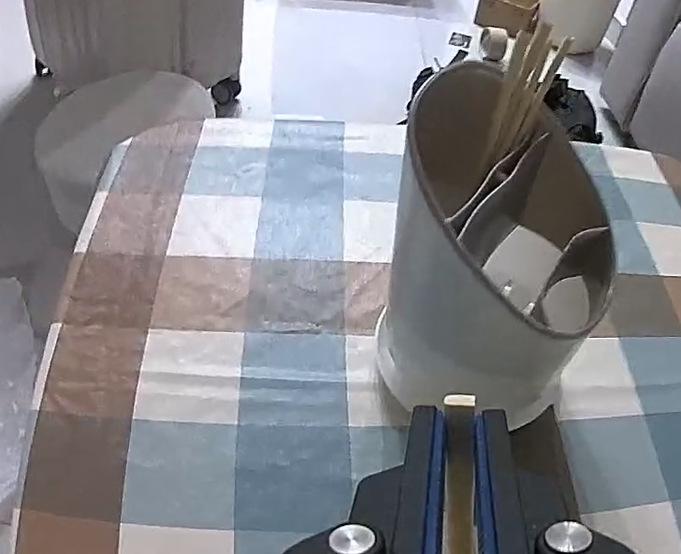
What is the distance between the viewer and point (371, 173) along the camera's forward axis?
0.472m

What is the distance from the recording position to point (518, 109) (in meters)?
0.266

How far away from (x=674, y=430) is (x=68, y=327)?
408 millimetres

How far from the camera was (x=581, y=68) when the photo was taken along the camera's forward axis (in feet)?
4.569

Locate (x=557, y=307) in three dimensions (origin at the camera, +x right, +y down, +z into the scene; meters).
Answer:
(0.109, 0.015, 0.278)

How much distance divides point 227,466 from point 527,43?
10.57 inches

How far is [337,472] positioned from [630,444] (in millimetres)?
184

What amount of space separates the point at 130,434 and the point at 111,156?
0.257 metres

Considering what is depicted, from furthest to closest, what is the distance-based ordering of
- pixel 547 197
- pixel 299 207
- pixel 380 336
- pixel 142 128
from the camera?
pixel 142 128, pixel 299 207, pixel 380 336, pixel 547 197

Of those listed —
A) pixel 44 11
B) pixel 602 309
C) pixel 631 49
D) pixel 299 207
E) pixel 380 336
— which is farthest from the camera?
pixel 631 49

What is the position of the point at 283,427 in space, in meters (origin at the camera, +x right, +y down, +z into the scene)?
(-0.034, 0.085, 0.321)

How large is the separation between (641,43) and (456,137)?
3.448 ft

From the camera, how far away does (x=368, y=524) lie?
0.079 metres

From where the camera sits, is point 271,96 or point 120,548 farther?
point 271,96

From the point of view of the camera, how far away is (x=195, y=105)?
2.648 feet

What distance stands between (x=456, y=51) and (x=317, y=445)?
4.252 feet

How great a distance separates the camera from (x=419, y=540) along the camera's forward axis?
7.6 cm

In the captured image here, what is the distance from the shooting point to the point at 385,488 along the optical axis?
3.55 inches

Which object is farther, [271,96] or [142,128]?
[271,96]

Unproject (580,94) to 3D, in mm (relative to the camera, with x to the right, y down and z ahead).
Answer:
(478, -380, 1065)

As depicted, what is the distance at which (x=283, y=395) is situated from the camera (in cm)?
33.5

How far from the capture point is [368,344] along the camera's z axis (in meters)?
0.362

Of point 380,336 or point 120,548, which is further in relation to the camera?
point 380,336
